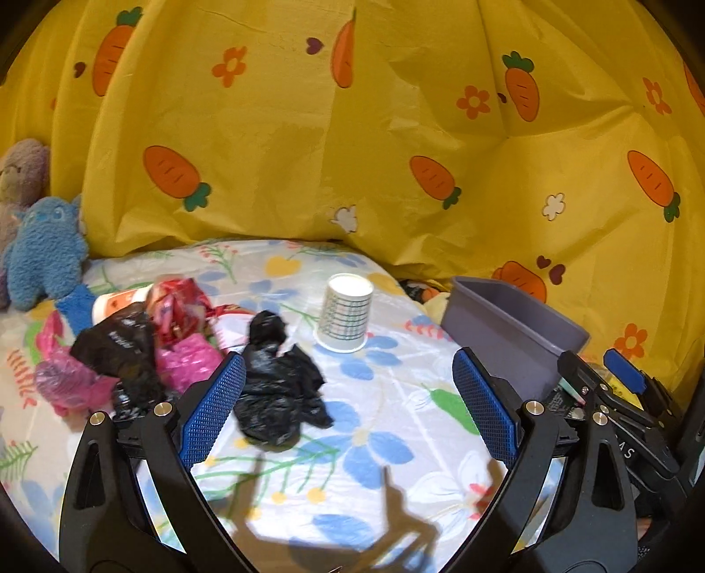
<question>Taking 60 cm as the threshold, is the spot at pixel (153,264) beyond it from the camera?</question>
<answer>No</answer>
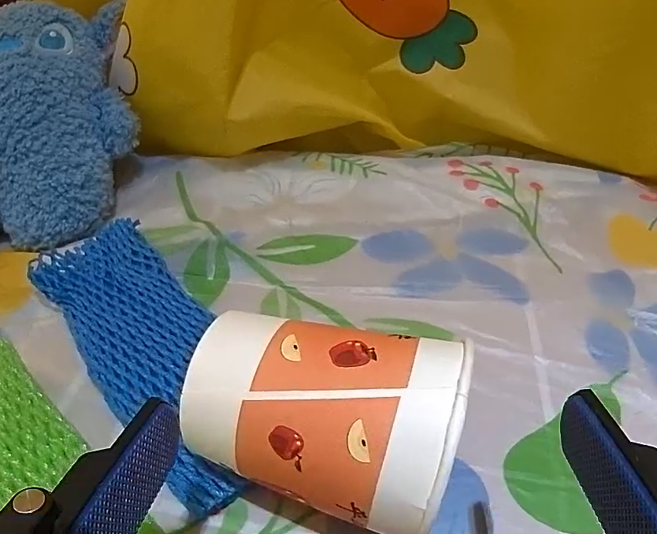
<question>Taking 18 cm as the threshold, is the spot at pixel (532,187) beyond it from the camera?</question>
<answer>Yes</answer>
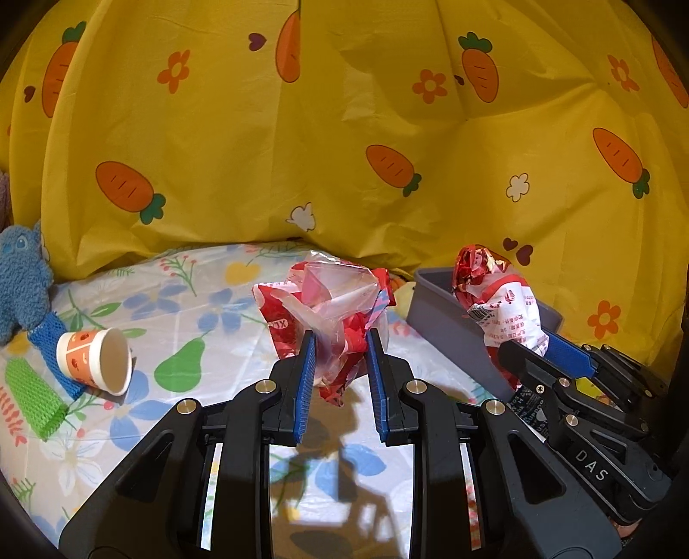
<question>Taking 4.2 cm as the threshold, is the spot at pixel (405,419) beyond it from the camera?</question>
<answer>Yes</answer>
